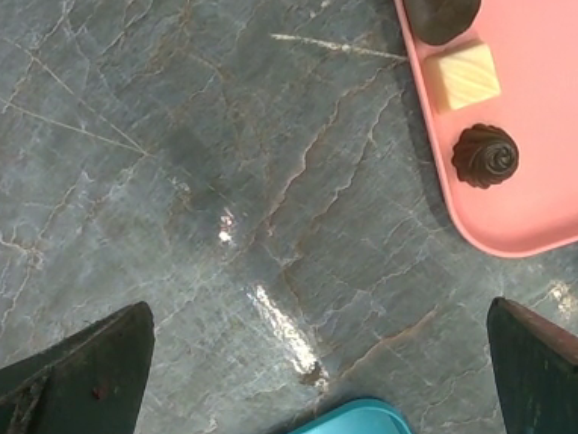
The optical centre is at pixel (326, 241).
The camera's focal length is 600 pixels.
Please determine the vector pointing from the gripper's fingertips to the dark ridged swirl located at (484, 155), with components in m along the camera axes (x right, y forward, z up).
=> (0.070, 0.108, 0.056)
